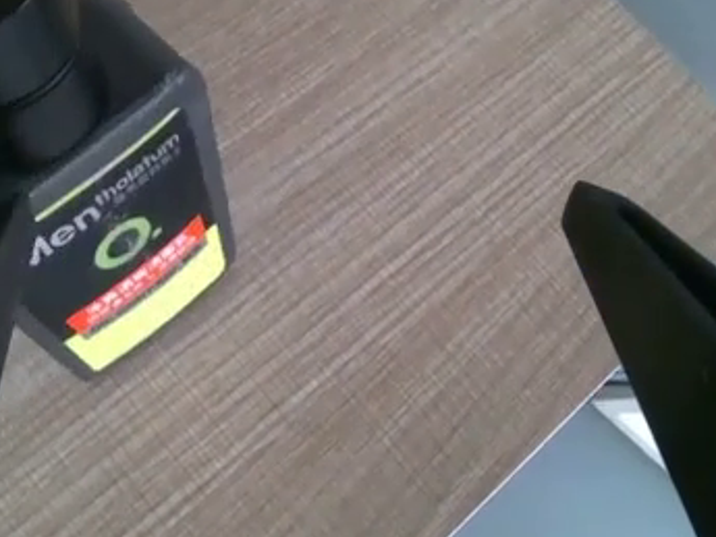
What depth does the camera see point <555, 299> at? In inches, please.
10.0 inches.

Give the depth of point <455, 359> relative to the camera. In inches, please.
9.4 inches.

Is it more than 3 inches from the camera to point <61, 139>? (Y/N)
Y.

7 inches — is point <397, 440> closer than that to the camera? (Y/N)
N.

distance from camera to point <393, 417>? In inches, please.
9.0 inches.

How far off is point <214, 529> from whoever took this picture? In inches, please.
8.1 inches.

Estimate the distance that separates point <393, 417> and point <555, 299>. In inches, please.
2.9 inches.

